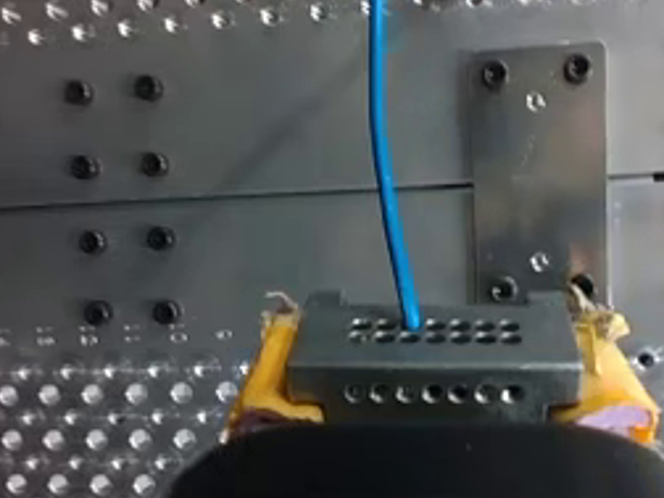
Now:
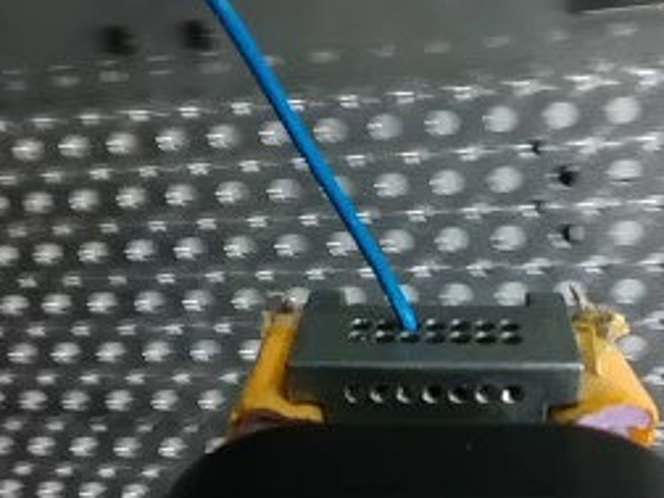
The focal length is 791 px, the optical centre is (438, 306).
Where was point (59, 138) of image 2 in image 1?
[31, 388]
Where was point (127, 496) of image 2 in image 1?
out of view
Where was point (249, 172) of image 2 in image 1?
[197, 423]
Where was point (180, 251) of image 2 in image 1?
[133, 487]
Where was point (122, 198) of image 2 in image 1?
[84, 441]
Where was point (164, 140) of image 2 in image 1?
[124, 394]
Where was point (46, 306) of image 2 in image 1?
out of view
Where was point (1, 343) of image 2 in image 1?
out of view
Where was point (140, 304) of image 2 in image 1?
out of view
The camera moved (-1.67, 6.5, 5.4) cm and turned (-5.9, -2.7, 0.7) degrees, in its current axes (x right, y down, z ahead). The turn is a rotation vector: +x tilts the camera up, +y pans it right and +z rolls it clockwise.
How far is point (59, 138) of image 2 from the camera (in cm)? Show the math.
In image 1: (31, 388)
Lens distortion: small
With the camera's turn undone = (31, 388) rotated by (5.9, 2.7, -0.7) degrees = (80, 310)
Shift in y = 310 - 138 = 172 px
Pixels from centre = 310 - 306 = 4 px
Depth = (focal length * move down - pixels from centre * move ahead) / shift = (791 * 6.5 - 4 * 5.4) / 172 = (5141.5 - 21.6) / 172 = 5119.9 / 172 = 29.8 cm
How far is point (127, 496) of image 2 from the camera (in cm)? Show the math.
In image 1: out of view, so can't triangulate
Estimated depth: about 32.7 cm
